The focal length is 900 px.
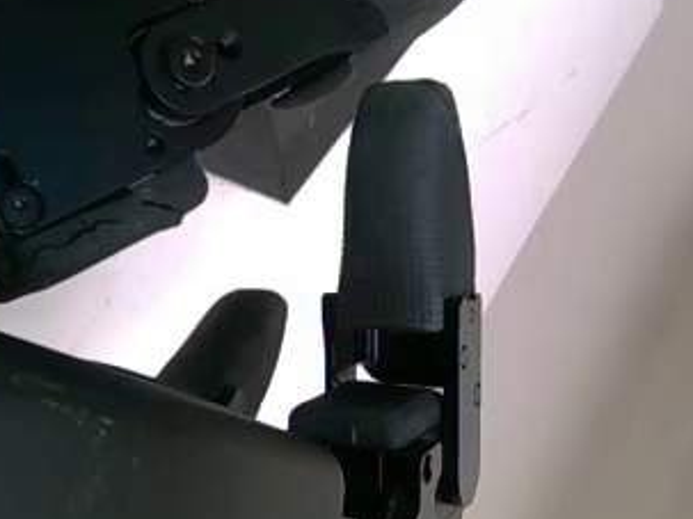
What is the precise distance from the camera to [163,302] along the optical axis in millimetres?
330

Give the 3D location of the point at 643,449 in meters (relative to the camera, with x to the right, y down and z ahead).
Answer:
(0.356, 0.228, 1.122)

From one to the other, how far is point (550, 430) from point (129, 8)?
3.600 feet

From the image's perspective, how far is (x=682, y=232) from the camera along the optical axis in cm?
119.3

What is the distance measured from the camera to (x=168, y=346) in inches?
13.56

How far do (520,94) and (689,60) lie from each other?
67.4 cm

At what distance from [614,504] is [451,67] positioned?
2.495 ft

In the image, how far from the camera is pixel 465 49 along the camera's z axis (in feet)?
1.660

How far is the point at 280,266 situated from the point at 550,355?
0.810 metres

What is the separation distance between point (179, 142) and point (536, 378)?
1.095 meters

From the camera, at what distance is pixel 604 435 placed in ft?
3.696

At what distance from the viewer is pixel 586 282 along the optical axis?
3.879ft

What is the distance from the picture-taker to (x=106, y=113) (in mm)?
87

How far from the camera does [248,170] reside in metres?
0.292

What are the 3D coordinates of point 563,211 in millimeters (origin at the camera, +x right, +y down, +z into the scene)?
(281, -63, 1193)

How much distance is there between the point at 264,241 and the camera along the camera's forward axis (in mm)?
382

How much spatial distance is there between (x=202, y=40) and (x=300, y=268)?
1.096 ft

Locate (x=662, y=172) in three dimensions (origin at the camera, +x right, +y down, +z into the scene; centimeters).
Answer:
(41.0, -11.5, 120.2)
